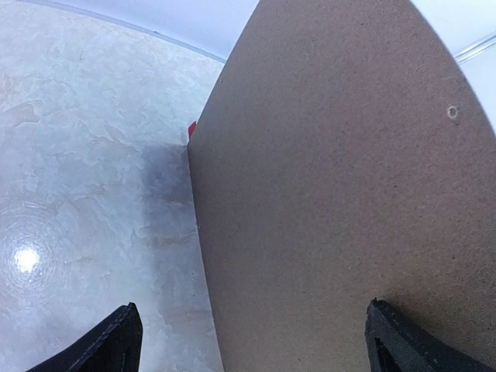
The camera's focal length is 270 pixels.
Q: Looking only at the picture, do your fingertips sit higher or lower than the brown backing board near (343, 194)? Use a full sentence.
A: In the picture, the fingertips appear lower than the brown backing board near (343, 194).
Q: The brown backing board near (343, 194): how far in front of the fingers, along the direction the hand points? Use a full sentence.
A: Depth-wise, along the approach, the brown backing board lies in front of the fingers by 4.0cm.
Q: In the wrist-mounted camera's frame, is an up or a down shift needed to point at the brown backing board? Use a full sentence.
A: Going by the hand-eye camera, the hand must shift toward the brown backing board up.
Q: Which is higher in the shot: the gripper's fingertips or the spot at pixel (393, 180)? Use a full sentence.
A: In the shot, the spot at pixel (393, 180) appears higher than the gripper's fingertips.
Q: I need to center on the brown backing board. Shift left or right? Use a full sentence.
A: With the gripper as reference, the brown backing board sits to the right.
